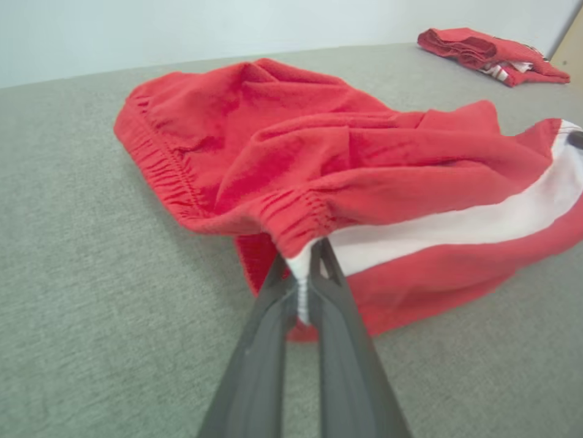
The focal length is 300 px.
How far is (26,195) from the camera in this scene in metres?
0.175

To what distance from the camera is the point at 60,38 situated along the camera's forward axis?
0.415m

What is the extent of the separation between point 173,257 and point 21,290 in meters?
0.071

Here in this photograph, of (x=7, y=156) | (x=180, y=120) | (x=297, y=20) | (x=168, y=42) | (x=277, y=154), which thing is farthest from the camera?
(x=297, y=20)

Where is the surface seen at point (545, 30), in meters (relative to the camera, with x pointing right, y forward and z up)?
(0.871, 0.968, 0.648)

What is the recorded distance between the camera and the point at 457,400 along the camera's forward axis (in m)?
0.131

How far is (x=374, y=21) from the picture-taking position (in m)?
0.641

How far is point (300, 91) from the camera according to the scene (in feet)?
0.611

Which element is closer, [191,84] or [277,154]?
[277,154]

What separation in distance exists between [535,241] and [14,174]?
12.58 inches

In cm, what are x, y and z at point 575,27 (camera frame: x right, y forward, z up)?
(97.6, 95.5, 65.9)

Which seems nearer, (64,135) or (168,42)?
(64,135)

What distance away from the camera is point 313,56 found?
0.388 metres

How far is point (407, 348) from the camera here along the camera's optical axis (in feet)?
0.468

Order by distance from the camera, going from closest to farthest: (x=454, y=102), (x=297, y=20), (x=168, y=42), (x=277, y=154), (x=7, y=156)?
(x=277, y=154), (x=7, y=156), (x=454, y=102), (x=168, y=42), (x=297, y=20)

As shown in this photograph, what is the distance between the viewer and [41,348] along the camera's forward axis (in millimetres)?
124

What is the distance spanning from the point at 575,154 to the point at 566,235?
0.092 metres

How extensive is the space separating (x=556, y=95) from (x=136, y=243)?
1.790ft

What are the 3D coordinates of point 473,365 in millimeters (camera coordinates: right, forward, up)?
(92, 142, -74)

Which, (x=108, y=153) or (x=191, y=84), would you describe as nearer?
(x=191, y=84)

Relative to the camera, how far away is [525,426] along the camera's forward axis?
12.7cm

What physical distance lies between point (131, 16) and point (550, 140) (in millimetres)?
544

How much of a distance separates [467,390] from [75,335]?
18.4 cm
